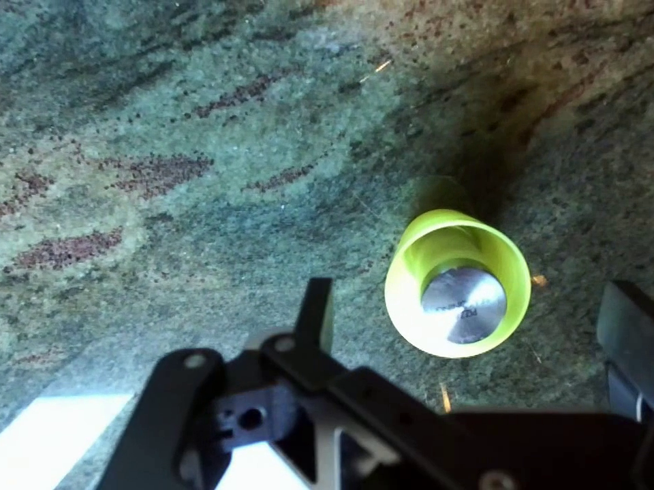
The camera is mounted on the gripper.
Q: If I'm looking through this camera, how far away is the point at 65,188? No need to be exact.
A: Close to 14 in.
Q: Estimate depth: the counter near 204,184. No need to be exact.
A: Close to 14 in.
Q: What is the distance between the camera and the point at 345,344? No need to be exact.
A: I'd estimate 14 in.
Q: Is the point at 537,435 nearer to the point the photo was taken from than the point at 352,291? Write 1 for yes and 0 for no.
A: 1
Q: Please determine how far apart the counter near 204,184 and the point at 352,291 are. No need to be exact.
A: ~5 in
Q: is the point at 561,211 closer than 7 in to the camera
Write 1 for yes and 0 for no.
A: 0
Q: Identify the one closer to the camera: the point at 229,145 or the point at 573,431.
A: The point at 573,431 is closest.
